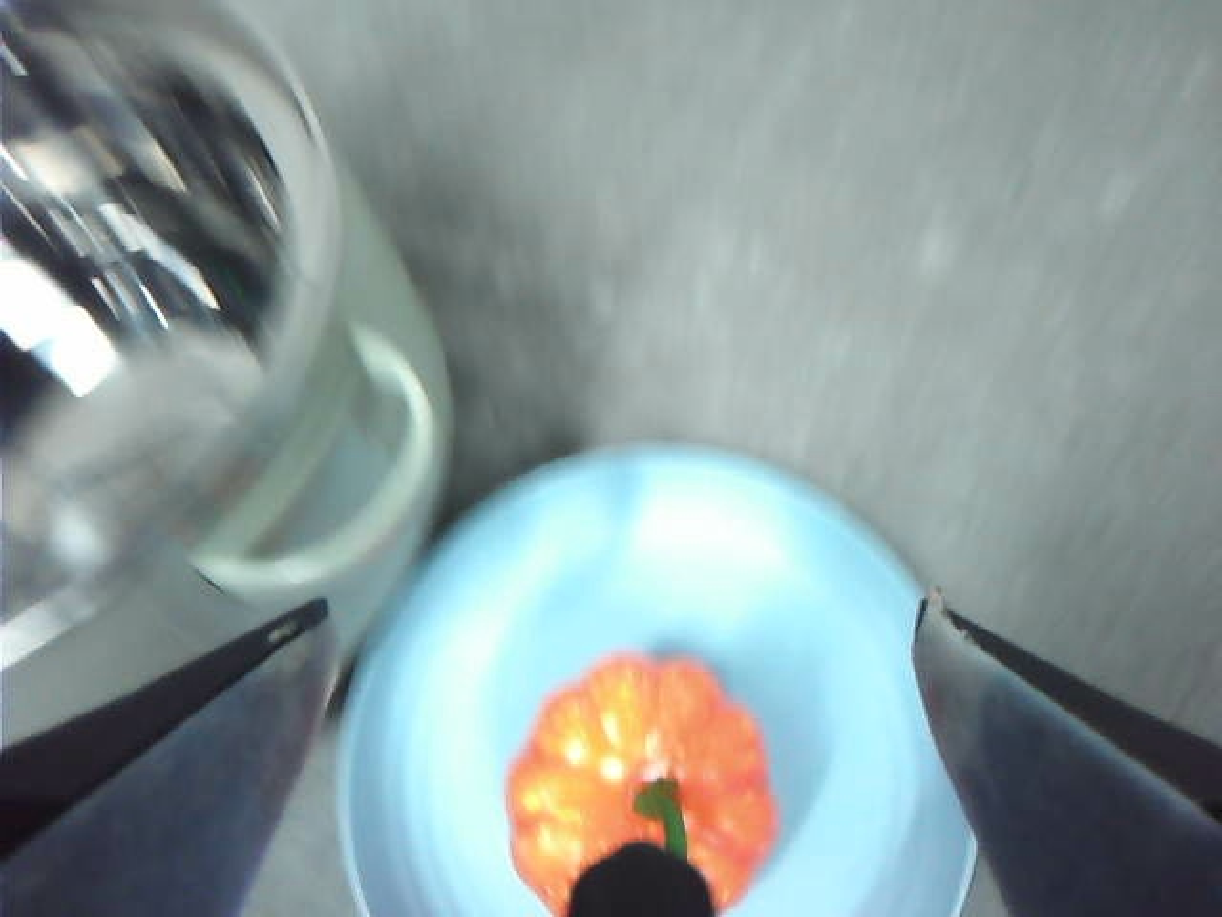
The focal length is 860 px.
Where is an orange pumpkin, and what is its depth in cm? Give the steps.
Position in the image: (638, 753)
Opposite edges: (508, 788), (765, 778)
Apparent size = √((765 - 508)² + (788 - 778)²) = 257 px
Physical size ≈ 7.2 cm
Distance from the camera = focal length × physical size / apparent size = 860 × 7.2 / 257 = 24.1 cm
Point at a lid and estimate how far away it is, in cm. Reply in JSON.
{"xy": [167, 195], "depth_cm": 32.0}
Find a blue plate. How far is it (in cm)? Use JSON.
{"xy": [694, 553], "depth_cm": 32.0}
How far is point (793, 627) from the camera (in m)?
0.306
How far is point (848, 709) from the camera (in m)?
0.292
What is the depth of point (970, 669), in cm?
11.2
